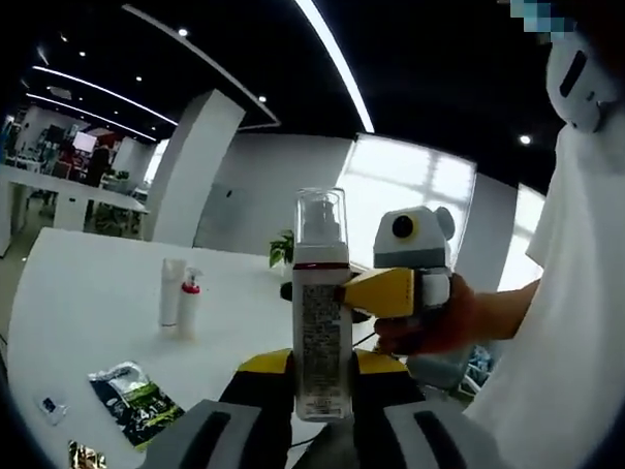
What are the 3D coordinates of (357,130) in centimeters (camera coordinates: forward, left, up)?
(291.6, -65.4, 153.9)

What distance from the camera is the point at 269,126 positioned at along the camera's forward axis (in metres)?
3.42

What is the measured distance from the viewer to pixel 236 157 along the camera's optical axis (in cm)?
357.2

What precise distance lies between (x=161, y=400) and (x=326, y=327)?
341mm

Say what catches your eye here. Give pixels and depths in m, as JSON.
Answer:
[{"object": "white tube", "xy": [170, 292], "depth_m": 0.370}, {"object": "small red-topped bottle", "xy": [189, 301], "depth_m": 0.405}, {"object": "white bottle", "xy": [321, 330], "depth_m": 0.093}]

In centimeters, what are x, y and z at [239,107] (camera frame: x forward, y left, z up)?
(272.5, 109.2, 189.4)

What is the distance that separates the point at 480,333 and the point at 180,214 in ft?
10.37

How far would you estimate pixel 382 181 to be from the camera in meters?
2.70

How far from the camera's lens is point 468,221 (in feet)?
7.19

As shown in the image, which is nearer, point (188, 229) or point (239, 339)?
point (239, 339)

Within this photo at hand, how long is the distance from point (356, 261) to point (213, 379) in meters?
2.50

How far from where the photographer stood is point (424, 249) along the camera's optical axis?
0.18m

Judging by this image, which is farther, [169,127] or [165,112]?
[169,127]

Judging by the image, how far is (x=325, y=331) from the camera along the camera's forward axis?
0.305 feet

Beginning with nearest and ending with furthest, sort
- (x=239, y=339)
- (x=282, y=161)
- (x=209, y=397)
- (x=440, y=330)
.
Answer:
1. (x=440, y=330)
2. (x=209, y=397)
3. (x=239, y=339)
4. (x=282, y=161)

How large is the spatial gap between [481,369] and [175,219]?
11.921ft

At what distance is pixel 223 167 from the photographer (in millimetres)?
3626

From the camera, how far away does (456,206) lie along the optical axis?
7.535ft
